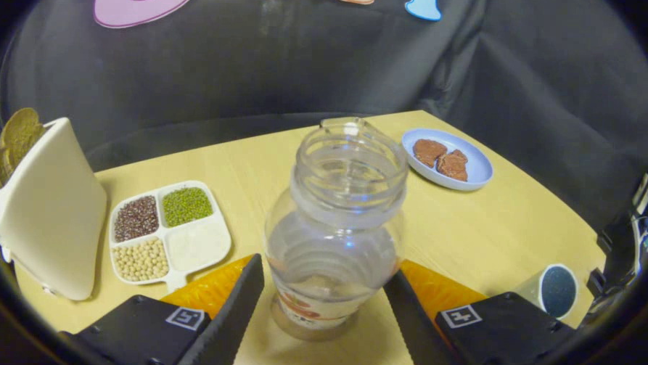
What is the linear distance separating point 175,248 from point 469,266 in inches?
13.85

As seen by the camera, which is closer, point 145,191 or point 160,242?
point 160,242

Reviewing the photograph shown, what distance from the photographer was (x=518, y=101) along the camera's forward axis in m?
0.70

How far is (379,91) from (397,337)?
2.235ft

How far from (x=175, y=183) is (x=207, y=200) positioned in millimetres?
84

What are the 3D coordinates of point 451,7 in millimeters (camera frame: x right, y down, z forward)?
(465, -721, 531)

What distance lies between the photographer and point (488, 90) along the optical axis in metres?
0.79

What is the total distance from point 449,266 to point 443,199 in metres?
0.14

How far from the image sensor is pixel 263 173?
13.79 inches

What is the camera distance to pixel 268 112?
1.755 feet

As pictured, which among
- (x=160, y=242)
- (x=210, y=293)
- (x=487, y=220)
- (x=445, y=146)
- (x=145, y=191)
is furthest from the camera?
(x=445, y=146)

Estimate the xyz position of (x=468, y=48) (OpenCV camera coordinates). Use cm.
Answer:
(60.9, -63.8, 70.6)

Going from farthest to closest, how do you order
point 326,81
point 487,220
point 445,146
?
1. point 326,81
2. point 445,146
3. point 487,220

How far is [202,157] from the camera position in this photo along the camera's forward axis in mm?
360

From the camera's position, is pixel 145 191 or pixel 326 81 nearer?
pixel 145 191

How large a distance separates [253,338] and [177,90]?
0.50 meters

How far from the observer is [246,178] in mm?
336

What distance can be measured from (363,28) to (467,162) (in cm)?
45.8

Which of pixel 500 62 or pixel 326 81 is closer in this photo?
pixel 326 81

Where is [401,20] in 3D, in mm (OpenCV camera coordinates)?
(225, -536, 510)

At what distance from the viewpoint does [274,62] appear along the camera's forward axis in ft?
1.50

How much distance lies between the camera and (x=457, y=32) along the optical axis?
2.044 feet

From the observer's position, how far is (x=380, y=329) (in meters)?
0.18
